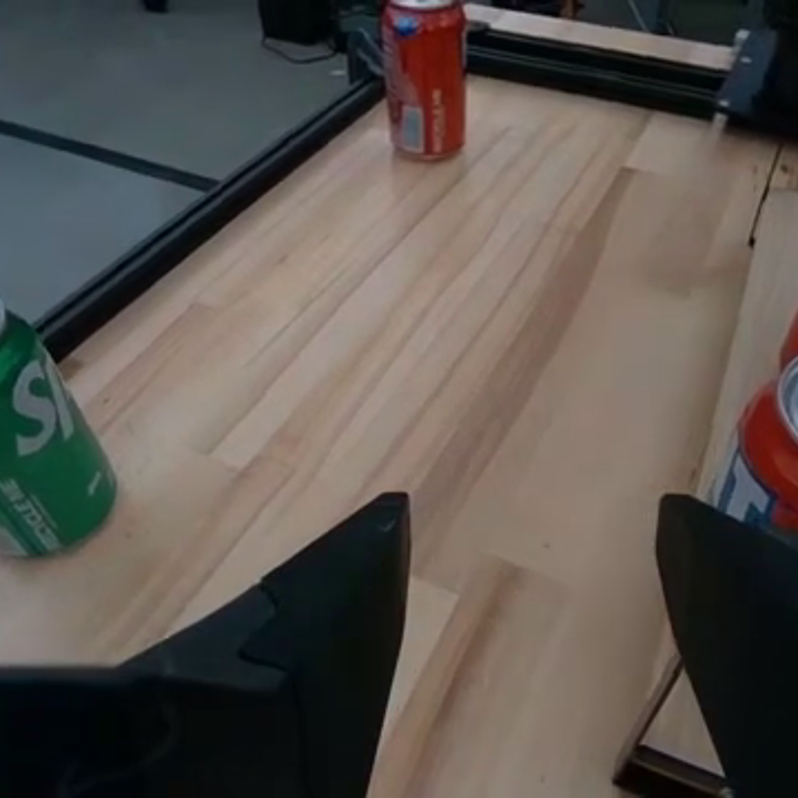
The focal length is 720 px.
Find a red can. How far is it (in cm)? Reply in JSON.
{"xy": [428, 103], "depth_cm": 57.4}
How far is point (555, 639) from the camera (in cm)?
32.4
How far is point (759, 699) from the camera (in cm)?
7.7
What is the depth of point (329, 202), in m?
0.569
